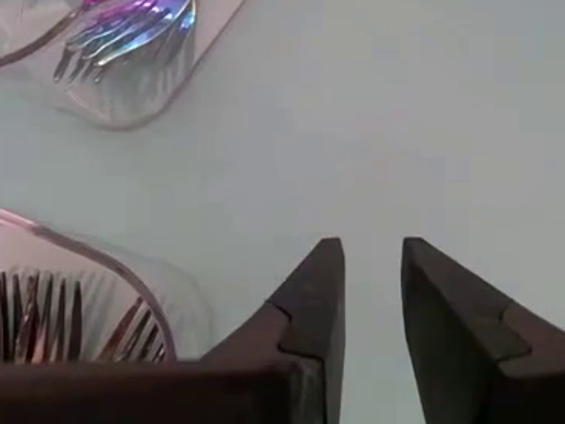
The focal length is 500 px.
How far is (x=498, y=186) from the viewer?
22.4 cm

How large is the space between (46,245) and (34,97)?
2.72 inches

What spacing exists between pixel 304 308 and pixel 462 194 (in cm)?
17.2

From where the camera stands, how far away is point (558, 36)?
0.228m

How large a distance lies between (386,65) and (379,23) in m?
0.021

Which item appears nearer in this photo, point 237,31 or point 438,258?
point 438,258

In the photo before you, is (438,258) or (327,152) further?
(327,152)

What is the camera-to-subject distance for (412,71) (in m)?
0.231

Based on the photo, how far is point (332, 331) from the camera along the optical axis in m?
0.073

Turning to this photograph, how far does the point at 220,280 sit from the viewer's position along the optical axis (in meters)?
0.227

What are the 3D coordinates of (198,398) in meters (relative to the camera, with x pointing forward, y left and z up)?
(0.036, 0.006, -0.013)

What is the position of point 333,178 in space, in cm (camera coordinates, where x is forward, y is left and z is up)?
(22.9, -2.4, 1.5)

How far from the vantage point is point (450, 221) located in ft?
0.735

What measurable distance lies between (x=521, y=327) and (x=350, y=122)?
0.175 meters

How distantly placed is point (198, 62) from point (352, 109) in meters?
0.076

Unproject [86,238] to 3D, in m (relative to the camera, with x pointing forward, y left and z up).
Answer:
(0.232, 0.087, -0.012)

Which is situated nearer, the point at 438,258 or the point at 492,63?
the point at 438,258

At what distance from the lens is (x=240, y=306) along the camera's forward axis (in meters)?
0.226

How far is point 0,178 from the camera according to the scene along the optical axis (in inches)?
9.31

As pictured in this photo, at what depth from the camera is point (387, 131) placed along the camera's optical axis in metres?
0.229

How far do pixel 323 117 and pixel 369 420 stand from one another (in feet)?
0.449
